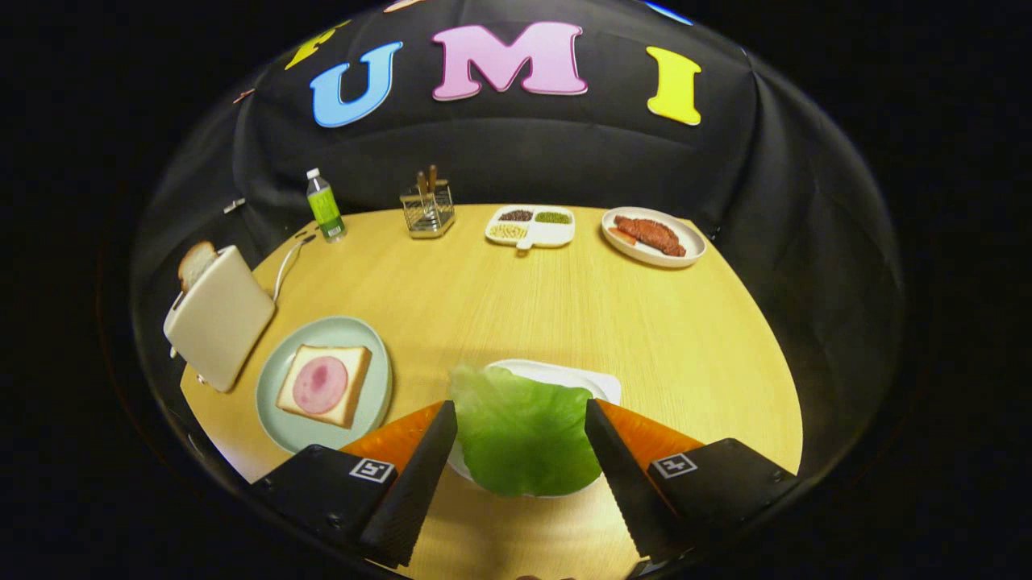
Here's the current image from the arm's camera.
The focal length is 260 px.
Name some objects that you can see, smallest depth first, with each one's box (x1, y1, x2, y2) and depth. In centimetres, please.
pink ham slice: [293, 356, 348, 414]; 20.5 cm
white plate: [448, 359, 622, 484]; 22.8 cm
bread slice: [277, 345, 372, 429]; 23.7 cm
white plate: [601, 206, 707, 267]; 40.4 cm
cooked meat: [614, 216, 686, 257]; 42.1 cm
green plastic bottle: [306, 168, 346, 242]; 42.5 cm
white plate: [485, 205, 576, 250]; 44.6 cm
metal wire basket: [400, 180, 455, 238]; 46.2 cm

